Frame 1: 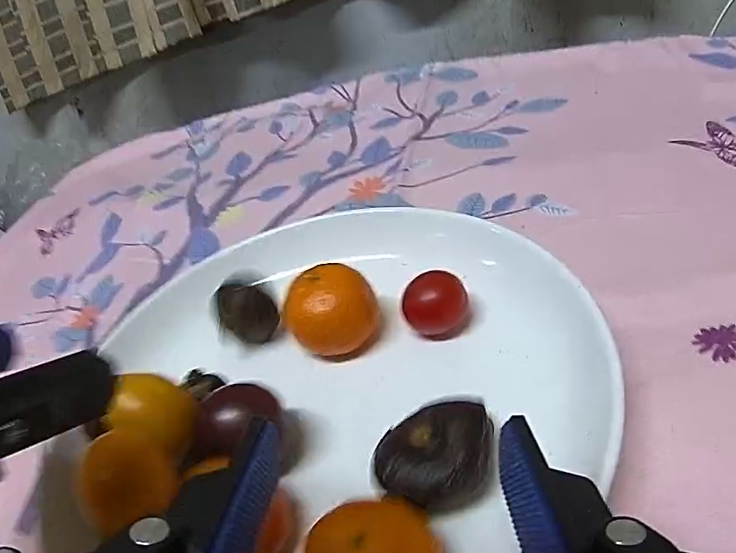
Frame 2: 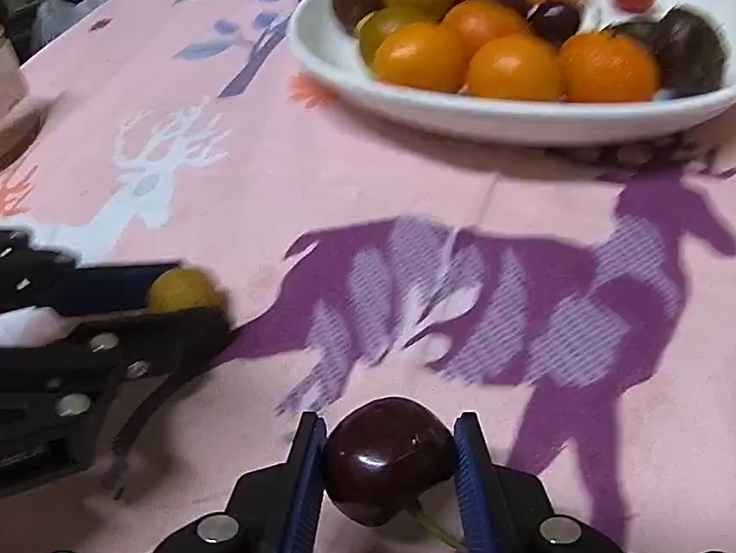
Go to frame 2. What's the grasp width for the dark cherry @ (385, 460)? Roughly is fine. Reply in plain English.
3cm or so.
